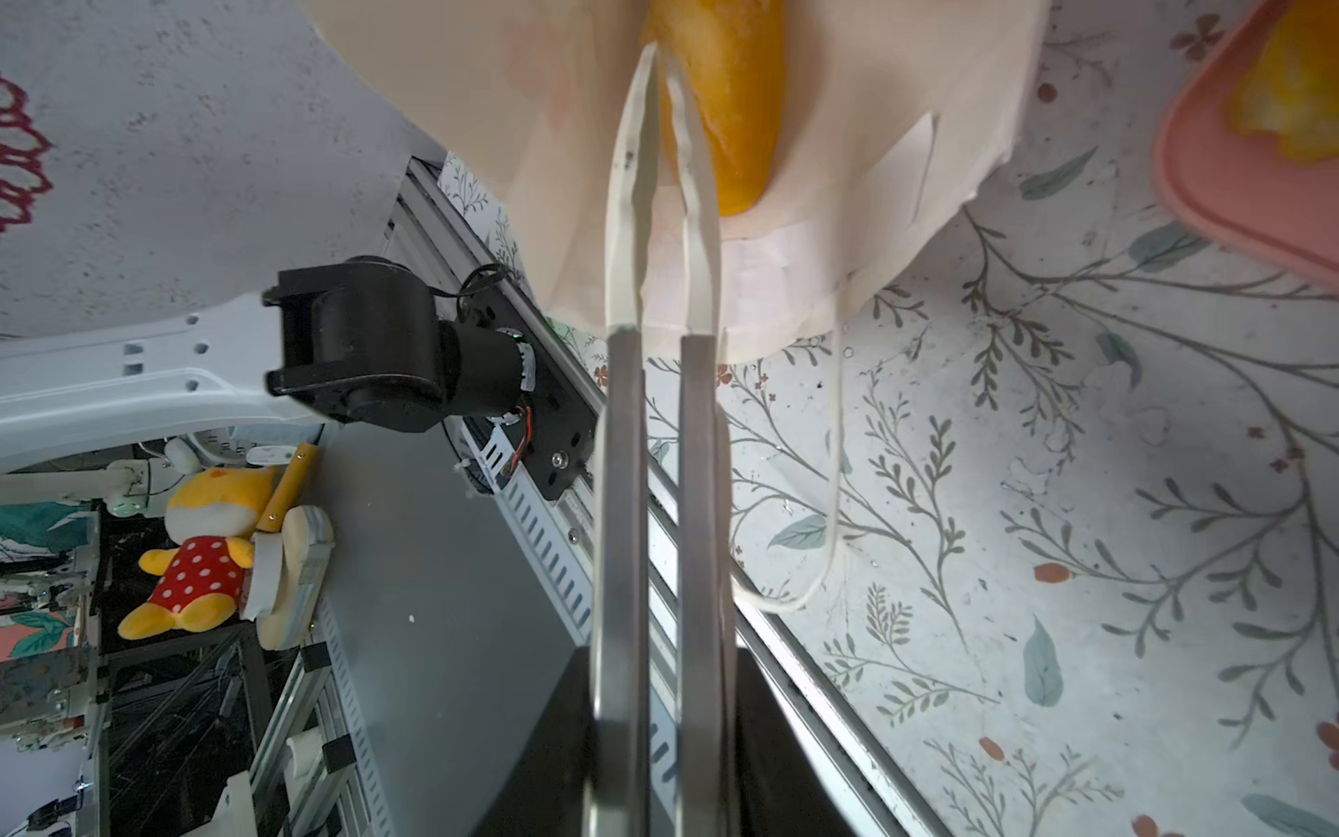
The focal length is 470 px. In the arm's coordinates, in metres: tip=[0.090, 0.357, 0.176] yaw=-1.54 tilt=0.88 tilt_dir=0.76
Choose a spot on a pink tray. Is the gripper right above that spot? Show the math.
Pink tray: at (1220, 172)
Going straight down, the gripper lands at: (873, 564)
Offset right in the image ~ 0.121 m
Offset up in the image ~ 0.130 m
Image right, in the arm's axes = (cos(yaw), sin(yaw)) = (cos(-1.54), sin(-1.54)) = (0.031, -1.000)
Image up, in the arm's axes = (-sin(yaw), cos(yaw)) = (1.000, 0.031)
Move = offset right * image right + offset up * image up = 0.121 * (0.031, -1.000) + 0.130 * (1.000, 0.031) = (0.134, -0.117) m
New position = tip + move = (0.090, 0.357) + (0.134, -0.117) = (0.224, 0.240) m
Length of the move = sqrt(0.134**2 + (-0.117)**2) = 0.178 m
Lined up (within 0.02 m)? 0.178 >= 0.02, so no
